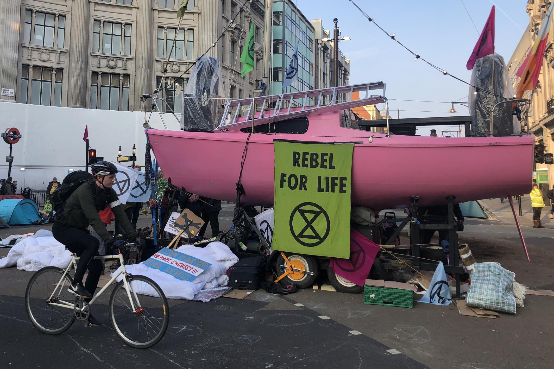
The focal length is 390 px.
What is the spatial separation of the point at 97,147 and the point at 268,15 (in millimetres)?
17811

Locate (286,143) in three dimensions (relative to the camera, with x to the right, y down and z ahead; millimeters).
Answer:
(146, -629, 6059)

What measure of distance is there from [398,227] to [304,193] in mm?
1543

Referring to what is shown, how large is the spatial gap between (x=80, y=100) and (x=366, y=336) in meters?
27.0

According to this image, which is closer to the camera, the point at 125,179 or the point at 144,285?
the point at 144,285

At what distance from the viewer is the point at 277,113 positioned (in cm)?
691

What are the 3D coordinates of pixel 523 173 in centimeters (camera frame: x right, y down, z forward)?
(351, -15, 562)

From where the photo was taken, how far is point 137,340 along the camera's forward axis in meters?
3.71

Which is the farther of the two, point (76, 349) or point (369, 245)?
point (369, 245)

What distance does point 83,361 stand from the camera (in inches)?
135

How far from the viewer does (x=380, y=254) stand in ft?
19.4

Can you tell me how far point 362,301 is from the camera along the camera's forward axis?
17.6 ft

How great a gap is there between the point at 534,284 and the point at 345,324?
3798 millimetres

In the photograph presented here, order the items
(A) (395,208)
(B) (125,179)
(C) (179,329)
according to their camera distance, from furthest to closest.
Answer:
1. (B) (125,179)
2. (A) (395,208)
3. (C) (179,329)

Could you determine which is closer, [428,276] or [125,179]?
[428,276]

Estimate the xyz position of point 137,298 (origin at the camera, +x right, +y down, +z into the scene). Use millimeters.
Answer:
(-1268, 1032, 3586)

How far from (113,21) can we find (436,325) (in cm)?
2948

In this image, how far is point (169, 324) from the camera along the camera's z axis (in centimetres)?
436

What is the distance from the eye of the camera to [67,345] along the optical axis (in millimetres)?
3738

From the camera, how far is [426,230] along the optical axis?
6984 mm

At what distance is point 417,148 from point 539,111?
2898 cm

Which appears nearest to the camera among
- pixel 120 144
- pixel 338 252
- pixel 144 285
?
pixel 144 285

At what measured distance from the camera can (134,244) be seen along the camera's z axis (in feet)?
12.9
